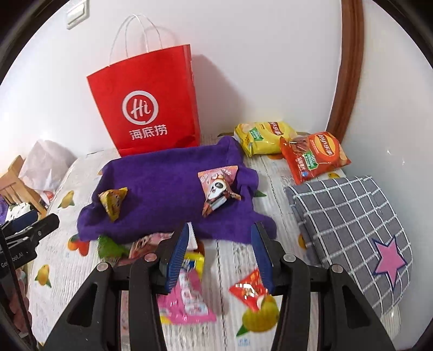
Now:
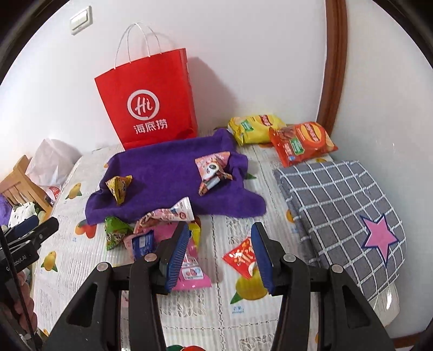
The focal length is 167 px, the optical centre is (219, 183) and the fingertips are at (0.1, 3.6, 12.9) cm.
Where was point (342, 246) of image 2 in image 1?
[354, 275]
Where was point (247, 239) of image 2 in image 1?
[256, 270]
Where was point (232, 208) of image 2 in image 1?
[239, 233]
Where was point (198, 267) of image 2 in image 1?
[203, 303]
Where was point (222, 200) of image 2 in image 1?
[228, 223]
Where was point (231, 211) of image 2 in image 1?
[238, 236]
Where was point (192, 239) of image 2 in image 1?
[194, 269]
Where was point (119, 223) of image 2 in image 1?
[113, 245]
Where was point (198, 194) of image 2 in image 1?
[201, 216]
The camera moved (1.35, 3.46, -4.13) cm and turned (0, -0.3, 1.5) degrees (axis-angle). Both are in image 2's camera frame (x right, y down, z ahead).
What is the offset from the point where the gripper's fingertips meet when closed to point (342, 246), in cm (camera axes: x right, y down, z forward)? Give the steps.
Match in image 1: (354, 275)
Lens distortion: too large to triangulate
Depth by eye ≈ 20.8 cm
Right of the camera ≈ 20.5 cm
Down from the camera ≈ 10.6 cm
From the fingertips = (right, down, depth) - fingertips = (20.5, 10.6, 20.8) - (0.1, 3.6, 12.9) = (20.4, 7.0, 7.9) cm
Is that point where the fingertips would close? no
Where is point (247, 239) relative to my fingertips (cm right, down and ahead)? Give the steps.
Match in image 1: (256, 270)
Lens distortion: too large to triangulate
Depth by eye ≈ 26.0 cm
Right of the camera ≈ 4.5 cm
Down from the camera ≈ 9.2 cm
From the fingertips = (right, down, depth) - fingertips = (4.5, 9.2, 26.0) - (0.1, 3.6, 12.9) = (4.4, 5.6, 13.1) cm
Is that point where the fingertips would close? no
